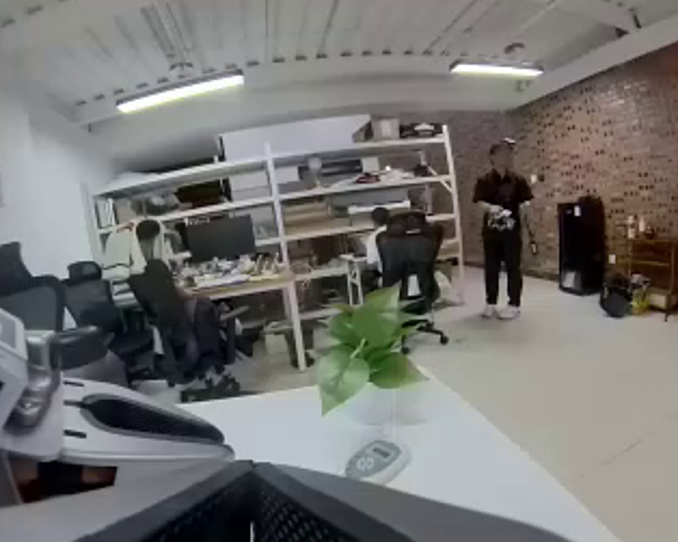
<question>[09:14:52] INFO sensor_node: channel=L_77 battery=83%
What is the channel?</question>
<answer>L_77</answer>
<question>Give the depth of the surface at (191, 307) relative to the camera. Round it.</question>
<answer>1.6 m</answer>
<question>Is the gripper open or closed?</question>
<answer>It's hard to tell from this view, as the gripper's jaws can't be made out clearly.</answer>
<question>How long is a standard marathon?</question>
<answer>About 42.2 kilometres</answer>
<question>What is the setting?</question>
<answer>It's an indoor office or workshop with desks, shelving and a brick wall.</answer>
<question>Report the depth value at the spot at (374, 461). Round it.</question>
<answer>0.4 m</answer>
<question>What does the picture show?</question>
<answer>A workshop-like office with a potted plant on a white table, people near desks and shelves, and a person in dark clothes standing by a brick wall.</answer>
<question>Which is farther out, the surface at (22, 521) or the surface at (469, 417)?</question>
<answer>The surface at (469, 417)</answer>
